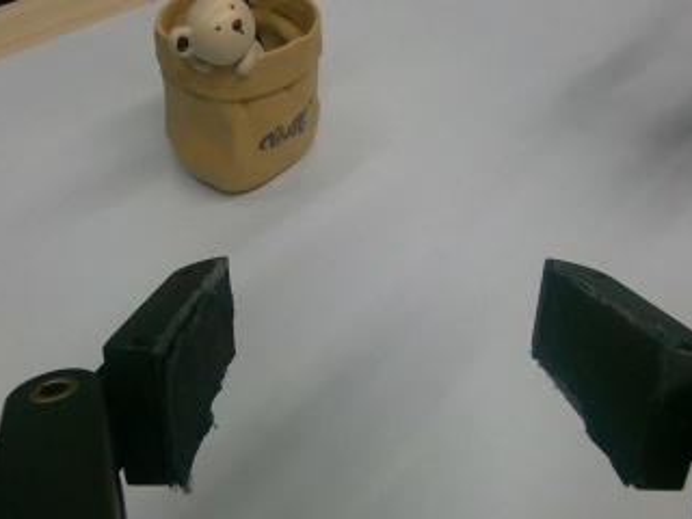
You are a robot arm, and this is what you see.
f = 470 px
Who's farther from the camera here, the surface at 46,264 or the surface at 466,217? the surface at 466,217
Depth to the surface at 513,483, please. (in cm) approx. 18.9 cm
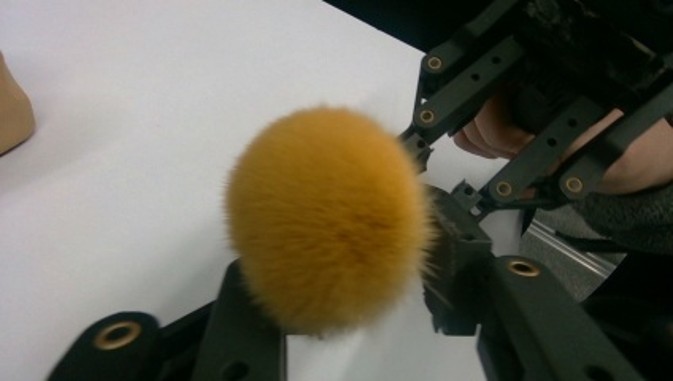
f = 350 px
Who's farther from the camera here, the surface at 105,173 or the surface at 470,64? the surface at 105,173
Depth to the surface at 40,159, please. (in cm) approx. 20.8 cm
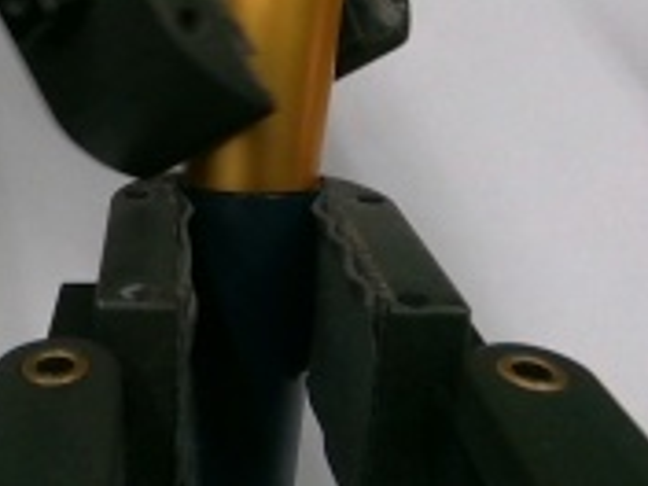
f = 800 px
Who's farther from the camera here, the surface at 123,68 or the surface at 31,178? the surface at 31,178
Depth to the surface at 112,292, please. (in cm) approx. 6.7 cm
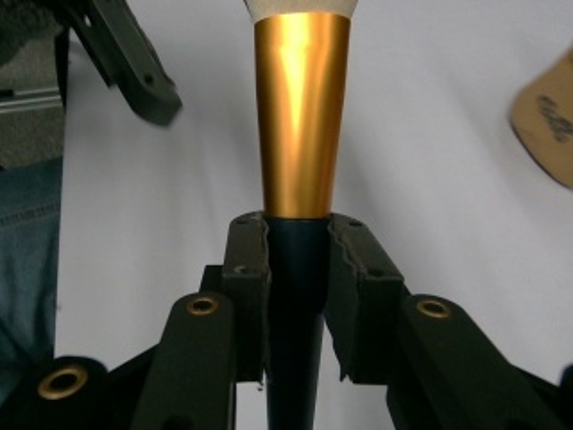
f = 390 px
Who's farther from the camera here, the surface at 283,375 or the surface at 491,205? the surface at 491,205
Depth to the surface at 330,67, please. (in cm) approx. 8.4 cm
